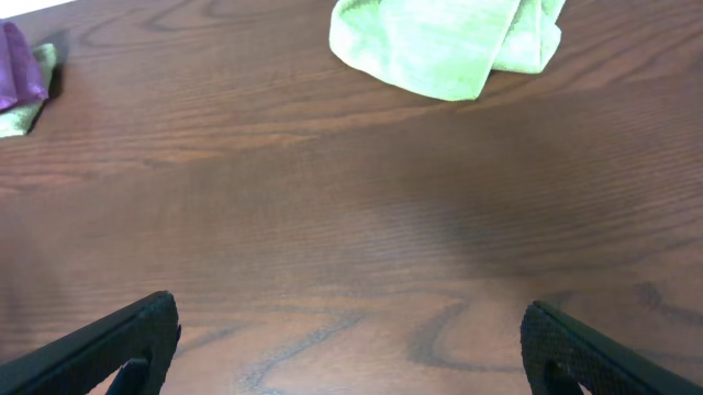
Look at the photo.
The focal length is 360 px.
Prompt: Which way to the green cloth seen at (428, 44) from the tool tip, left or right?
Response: My answer: right.

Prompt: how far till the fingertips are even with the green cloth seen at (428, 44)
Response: That'd be 0.320 metres.

